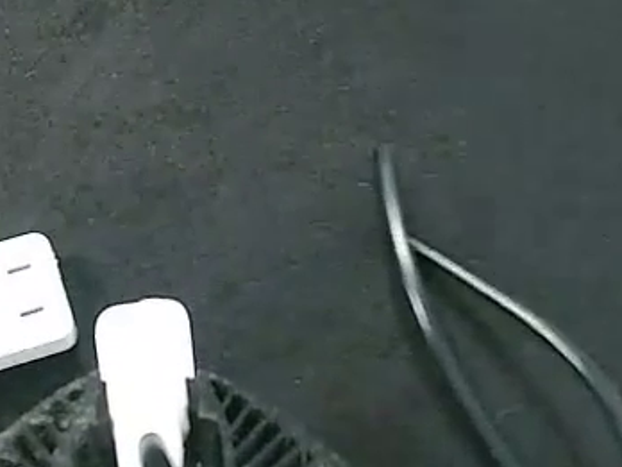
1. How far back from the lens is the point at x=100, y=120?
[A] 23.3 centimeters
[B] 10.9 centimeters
A
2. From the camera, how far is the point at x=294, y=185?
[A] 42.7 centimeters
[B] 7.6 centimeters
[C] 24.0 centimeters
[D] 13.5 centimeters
C
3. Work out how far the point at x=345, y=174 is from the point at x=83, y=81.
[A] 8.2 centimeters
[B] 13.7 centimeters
A
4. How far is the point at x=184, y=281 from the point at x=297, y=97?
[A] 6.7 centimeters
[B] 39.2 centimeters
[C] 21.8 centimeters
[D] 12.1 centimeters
A
